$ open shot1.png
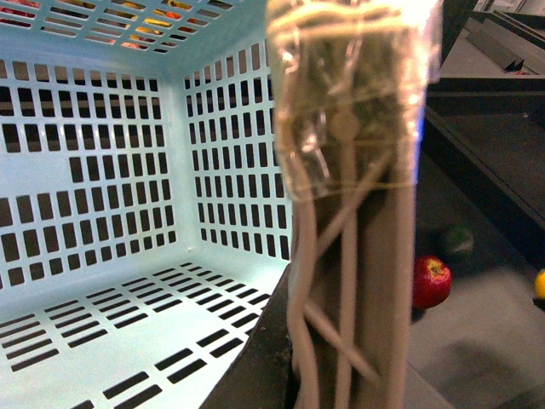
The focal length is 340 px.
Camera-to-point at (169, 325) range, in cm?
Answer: 24.1cm
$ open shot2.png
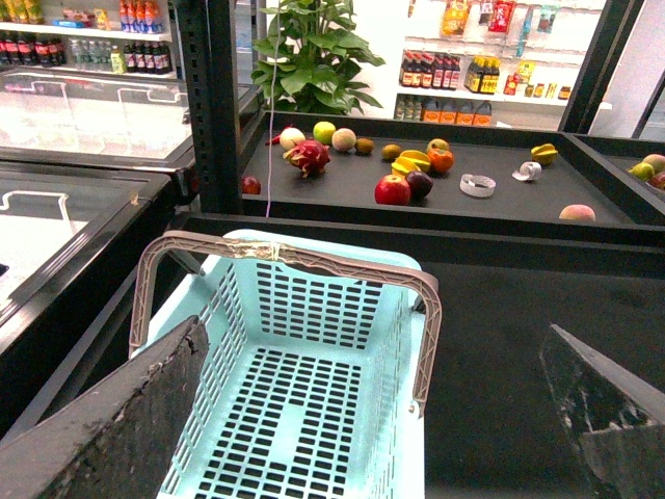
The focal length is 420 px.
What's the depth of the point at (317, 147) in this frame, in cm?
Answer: 124.6cm
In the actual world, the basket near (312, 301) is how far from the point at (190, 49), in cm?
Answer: 48.5cm
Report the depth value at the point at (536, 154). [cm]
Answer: 146.7cm
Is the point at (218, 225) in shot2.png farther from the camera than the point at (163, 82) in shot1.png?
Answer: yes
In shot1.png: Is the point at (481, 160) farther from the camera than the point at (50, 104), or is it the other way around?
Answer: the point at (481, 160)
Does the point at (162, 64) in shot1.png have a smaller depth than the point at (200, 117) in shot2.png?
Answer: yes
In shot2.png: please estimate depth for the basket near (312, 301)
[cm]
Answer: 64.4cm
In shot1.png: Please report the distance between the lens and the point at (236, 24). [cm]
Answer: 25.7cm
